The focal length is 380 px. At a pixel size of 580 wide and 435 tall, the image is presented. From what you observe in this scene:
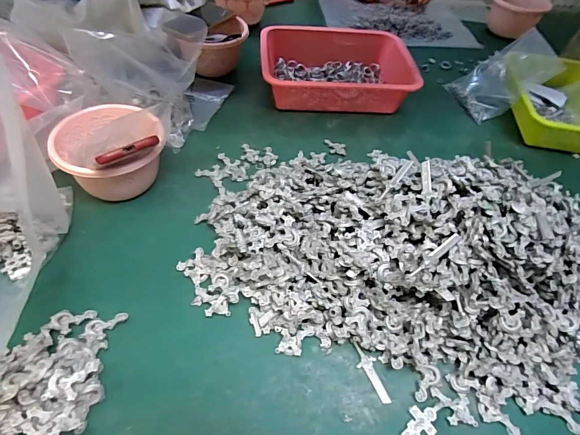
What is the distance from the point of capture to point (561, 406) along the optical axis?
40.9 cm

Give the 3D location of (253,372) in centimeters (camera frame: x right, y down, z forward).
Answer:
(-4.0, 17.0, 41.2)

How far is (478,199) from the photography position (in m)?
0.441

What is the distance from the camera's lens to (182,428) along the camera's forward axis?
14.95 inches

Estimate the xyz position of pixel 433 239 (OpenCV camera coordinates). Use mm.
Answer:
(163, 26, 433)

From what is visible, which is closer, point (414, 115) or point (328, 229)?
point (328, 229)

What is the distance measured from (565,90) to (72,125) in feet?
3.273

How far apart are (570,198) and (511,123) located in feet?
1.179

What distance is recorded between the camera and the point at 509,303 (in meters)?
0.446

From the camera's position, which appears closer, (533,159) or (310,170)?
(310,170)

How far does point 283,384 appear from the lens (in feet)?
1.335

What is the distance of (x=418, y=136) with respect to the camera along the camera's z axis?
2.442ft

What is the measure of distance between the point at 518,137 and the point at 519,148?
1.14 inches

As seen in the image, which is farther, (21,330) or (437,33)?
(437,33)

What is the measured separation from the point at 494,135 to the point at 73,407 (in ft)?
2.710

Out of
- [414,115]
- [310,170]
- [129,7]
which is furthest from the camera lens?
[414,115]

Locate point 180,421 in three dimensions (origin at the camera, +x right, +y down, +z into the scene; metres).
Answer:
(-0.113, 0.210, 0.384)

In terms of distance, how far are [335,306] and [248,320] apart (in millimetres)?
104

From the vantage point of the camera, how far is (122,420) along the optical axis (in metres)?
0.383

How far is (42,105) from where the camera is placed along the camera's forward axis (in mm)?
542

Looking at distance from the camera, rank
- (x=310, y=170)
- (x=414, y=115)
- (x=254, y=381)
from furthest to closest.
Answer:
(x=414, y=115)
(x=310, y=170)
(x=254, y=381)

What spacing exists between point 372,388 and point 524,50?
78.0 centimetres

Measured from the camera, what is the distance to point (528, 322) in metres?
0.437
